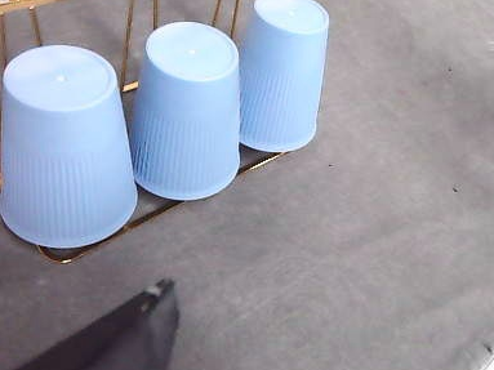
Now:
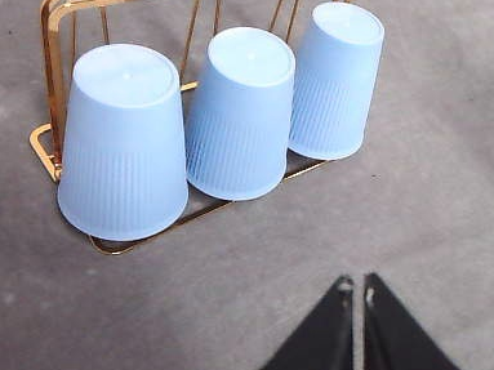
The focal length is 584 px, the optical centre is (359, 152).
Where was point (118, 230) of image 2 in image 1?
[65, 237]
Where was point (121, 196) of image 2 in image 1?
[65, 203]
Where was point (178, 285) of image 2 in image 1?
[134, 289]
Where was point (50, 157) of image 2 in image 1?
out of view
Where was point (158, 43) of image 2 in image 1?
[97, 42]
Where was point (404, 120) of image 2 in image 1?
[358, 108]
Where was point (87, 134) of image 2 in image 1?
[22, 141]
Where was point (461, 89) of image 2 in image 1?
[413, 73]
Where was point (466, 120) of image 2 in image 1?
[419, 104]
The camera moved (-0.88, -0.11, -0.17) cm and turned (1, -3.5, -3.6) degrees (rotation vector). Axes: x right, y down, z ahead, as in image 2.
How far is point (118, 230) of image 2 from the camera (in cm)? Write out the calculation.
Same point in image 1: (65, 237)
Lens distortion: small
Without the rotation = (65, 237) rotated by (-1, 3.5, 3.6) degrees = (103, 228)
Disparity in x = 103 - 118 = -15 px
Pixels from centre = 103 - 359 = -256 px
Depth = (focal length · move right - pixels from centre · move ahead) / disparity = (584 · (-0.88) - (-256) · (-0.17)) / (-15) = (-513.92 - 43.52) / (-15) = -557.44 / (-15) = 37.2 cm
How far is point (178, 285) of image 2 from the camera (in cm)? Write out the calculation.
Same point in image 1: (134, 289)
Lens distortion: small
Without the rotation = (134, 289) rotated by (-1, 3.5, 3.6) degrees = (165, 284)
Disparity in x = 165 - 178 = -13 px
Pixels from centre = 165 - 359 = -194 px
Depth = (focal length · move right - pixels from centre · move ahead) / disparity = (584 · (-0.88) - (-194) · (-0.17)) / (-13) = (-513.92 - 32.98) / (-13) = -546.9 / (-13) = 42.1 cm
